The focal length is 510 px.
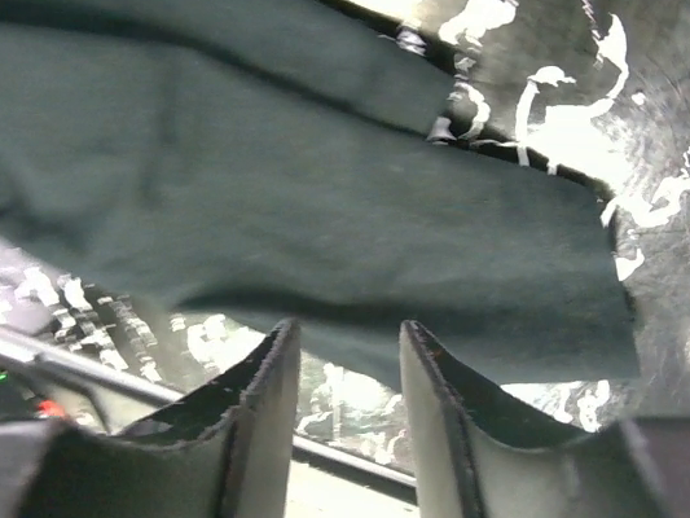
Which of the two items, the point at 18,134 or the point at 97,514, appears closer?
the point at 97,514

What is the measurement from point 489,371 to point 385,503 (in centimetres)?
20.6

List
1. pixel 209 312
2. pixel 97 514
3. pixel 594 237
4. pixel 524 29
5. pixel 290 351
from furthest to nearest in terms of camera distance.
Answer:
1. pixel 209 312
2. pixel 594 237
3. pixel 524 29
4. pixel 290 351
5. pixel 97 514

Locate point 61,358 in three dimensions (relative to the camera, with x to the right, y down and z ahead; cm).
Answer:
(-25.3, 8.9, 45.3)

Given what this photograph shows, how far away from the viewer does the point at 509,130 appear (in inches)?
7.19

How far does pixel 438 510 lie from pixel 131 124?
0.193m

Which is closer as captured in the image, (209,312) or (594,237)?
(594,237)

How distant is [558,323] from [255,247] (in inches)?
5.57

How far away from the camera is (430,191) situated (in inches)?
7.47

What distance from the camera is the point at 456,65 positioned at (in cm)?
17.7

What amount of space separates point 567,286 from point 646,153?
5.9cm

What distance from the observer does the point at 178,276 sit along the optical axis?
0.268 meters

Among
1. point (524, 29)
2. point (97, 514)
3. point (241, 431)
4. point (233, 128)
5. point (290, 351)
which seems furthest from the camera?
point (233, 128)

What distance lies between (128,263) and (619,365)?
0.775ft

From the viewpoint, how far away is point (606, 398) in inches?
9.36

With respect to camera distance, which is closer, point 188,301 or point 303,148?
point 303,148

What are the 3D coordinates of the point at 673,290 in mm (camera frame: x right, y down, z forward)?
(128, 12, 193)

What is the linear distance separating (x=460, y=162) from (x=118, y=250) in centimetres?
18.0

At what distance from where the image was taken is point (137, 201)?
0.241 metres

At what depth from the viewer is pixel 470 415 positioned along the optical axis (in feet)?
0.260

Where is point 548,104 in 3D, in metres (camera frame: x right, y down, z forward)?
(0.070, -0.053, 0.172)

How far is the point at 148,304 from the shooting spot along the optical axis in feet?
1.130

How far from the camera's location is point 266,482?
92mm
